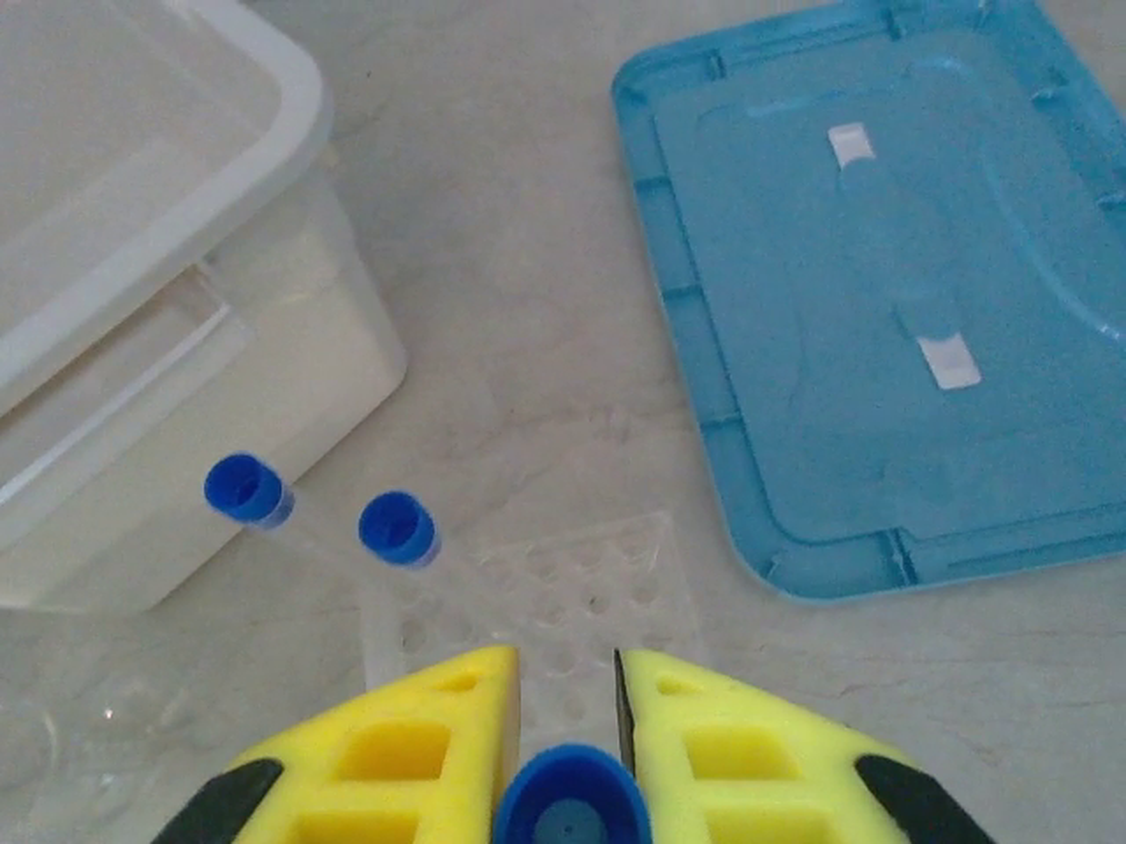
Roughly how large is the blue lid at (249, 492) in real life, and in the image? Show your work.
Actual span: about 2.1 cm
Opposite edges: (213, 468), (285, 516)
Span in pixels = sqrt((285 - 213)^2 + (516 - 468)^2) = 87 px
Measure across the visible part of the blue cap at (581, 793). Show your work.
Actual span: about 1.2 cm
Opposite edges: (505, 793), (639, 793)
Span in pixels = 639 - 505 = 134 px
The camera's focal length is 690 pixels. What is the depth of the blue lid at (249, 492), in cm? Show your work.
Depth = focal length * actual span / span in pixels = 690 * 2.1 / 87 = 16.7 cm
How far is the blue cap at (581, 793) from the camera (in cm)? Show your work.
Depth = focal length * actual span / span in pixels = 690 * 1.2 / 134 = 6.2 cm
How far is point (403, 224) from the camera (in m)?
0.405
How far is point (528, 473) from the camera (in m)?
0.331
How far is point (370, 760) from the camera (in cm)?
7.0
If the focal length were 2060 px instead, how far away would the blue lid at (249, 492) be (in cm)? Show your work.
Depth = focal length * actual span / span in pixels = 2060 * 2.1 / 87 = 49.7 cm
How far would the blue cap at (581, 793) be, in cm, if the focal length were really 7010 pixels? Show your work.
Depth = focal length * actual span / span in pixels = 7010 * 1.2 / 134 = 62.8 cm
